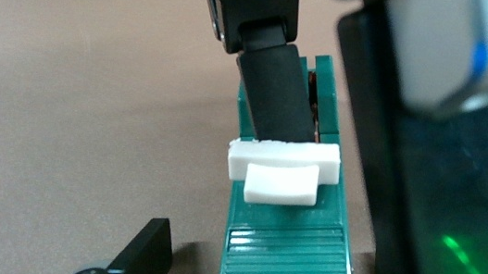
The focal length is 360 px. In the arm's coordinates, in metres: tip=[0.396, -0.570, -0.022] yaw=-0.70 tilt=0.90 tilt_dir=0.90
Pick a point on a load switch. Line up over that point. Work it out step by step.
Load switch: at (287, 262)
Where the gripper would land: (275, 240)
Offset right in the image ≈ 0.008 m
Offset up in the image ≈ -0.027 m
Image right, in the arm's axes = (cos(yaw), sin(yaw)) = (cos(-0.70), sin(-0.70)) = (0.765, -0.644)
Image up, in the arm's axes = (-sin(yaw), cos(yaw)) = (0.644, 0.765)
Move = offset right × image right + offset up × image up = 0.008 × (0.765, -0.644) + (-0.027) × (0.644, 0.765) = (-0.011, -0.026) m
Goal = tip + move = (0.396, -0.570) + (-0.011, -0.026) = (0.385, -0.596) m
Distance to move = √((-0.011)² + (-0.026)²) = 0.028 m
Lined up already (within 0.02 m)? 0.028 ≥ 0.02, so no
